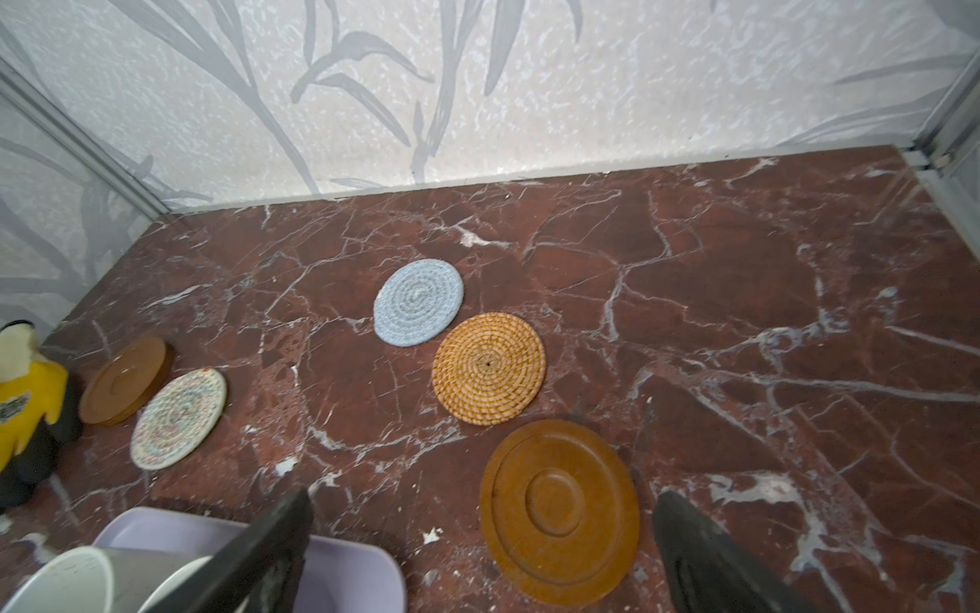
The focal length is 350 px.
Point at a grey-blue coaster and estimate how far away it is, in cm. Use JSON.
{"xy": [420, 297], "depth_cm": 38.6}
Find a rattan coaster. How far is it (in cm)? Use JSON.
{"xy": [488, 367], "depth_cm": 31.9}
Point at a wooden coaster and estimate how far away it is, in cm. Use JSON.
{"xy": [559, 507], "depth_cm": 24.6}
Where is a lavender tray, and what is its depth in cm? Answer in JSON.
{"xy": [352, 580], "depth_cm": 25.3}
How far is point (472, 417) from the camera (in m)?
0.297
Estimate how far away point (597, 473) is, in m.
0.248
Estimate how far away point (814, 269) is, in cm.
29.9
